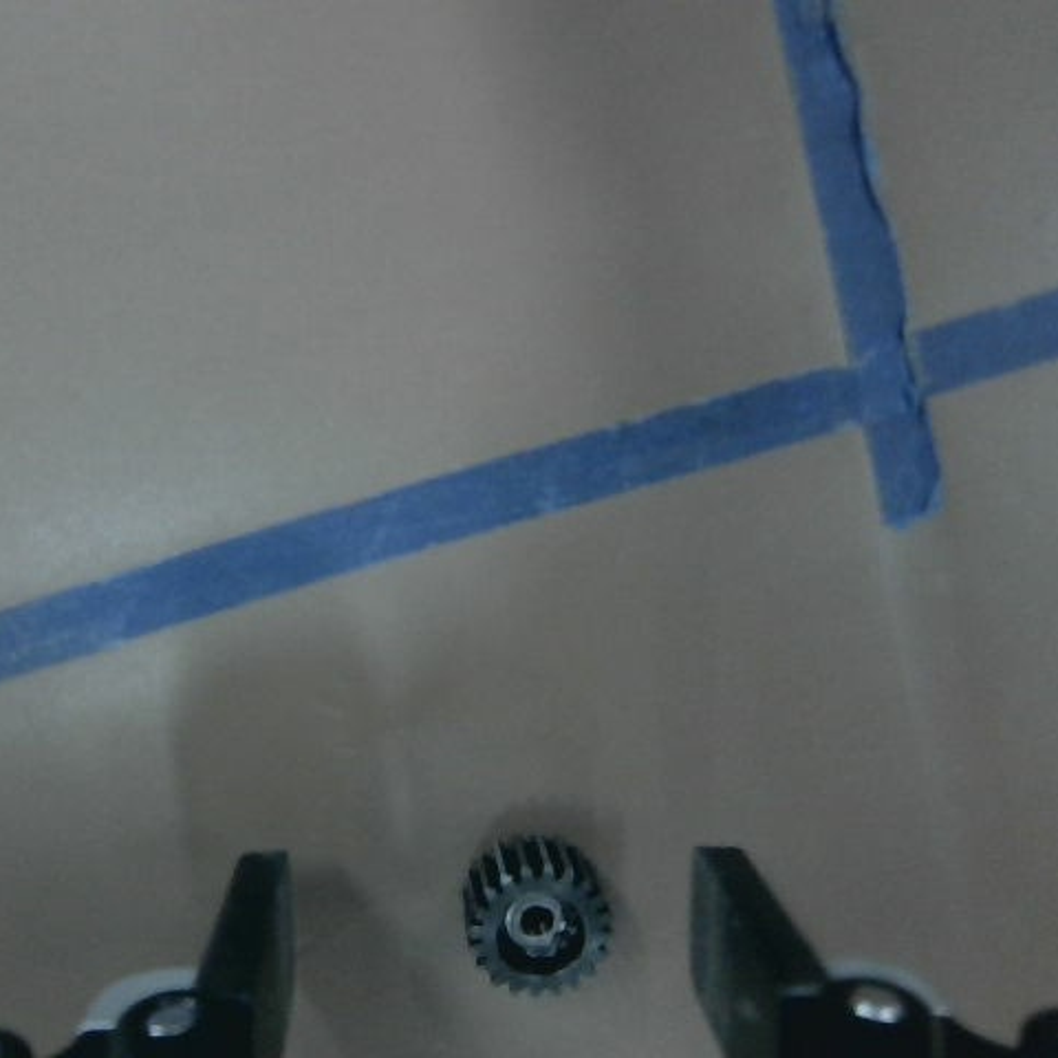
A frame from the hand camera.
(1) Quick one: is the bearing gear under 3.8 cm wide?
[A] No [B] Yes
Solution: B
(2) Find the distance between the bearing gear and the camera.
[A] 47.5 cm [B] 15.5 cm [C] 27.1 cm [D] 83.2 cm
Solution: B
